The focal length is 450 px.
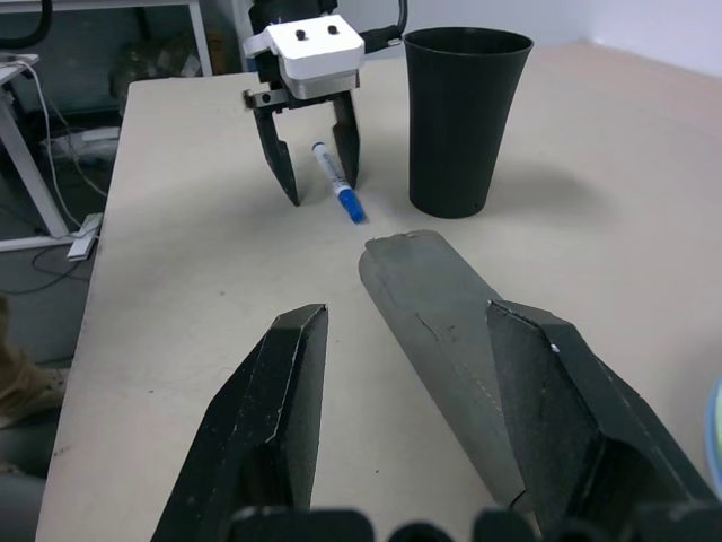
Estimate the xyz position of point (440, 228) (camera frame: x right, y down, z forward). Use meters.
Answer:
(0.060, -0.030, 0.313)

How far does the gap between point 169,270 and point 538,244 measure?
242 mm

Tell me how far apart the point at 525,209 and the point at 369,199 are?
4.62 inches

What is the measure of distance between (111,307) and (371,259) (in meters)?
0.155

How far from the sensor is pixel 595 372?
0.068 m

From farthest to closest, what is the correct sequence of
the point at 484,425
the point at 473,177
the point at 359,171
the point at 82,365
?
1. the point at 359,171
2. the point at 473,177
3. the point at 82,365
4. the point at 484,425

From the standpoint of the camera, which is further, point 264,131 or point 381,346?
point 264,131

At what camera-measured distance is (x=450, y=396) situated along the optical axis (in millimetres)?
182

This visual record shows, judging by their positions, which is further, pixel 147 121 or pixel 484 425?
pixel 147 121

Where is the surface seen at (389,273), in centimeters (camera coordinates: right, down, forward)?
(1.8, 0.1, 23.2)

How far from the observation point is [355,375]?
217 mm

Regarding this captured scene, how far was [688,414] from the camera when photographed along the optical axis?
188 millimetres

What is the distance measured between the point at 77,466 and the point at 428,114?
0.263 meters

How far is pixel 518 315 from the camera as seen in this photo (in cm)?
8.7

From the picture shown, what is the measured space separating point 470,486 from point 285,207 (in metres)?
0.236

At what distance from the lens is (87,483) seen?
6.99 inches

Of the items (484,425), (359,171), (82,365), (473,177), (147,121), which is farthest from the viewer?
(147,121)

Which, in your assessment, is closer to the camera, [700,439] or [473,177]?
[700,439]

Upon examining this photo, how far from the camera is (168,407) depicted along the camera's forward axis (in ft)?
0.675

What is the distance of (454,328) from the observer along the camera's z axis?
199 mm

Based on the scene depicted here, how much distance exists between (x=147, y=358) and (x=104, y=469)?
0.059 meters

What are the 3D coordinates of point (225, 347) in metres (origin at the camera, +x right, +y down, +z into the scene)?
(-0.068, 0.040, 0.233)

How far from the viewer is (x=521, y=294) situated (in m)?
0.259
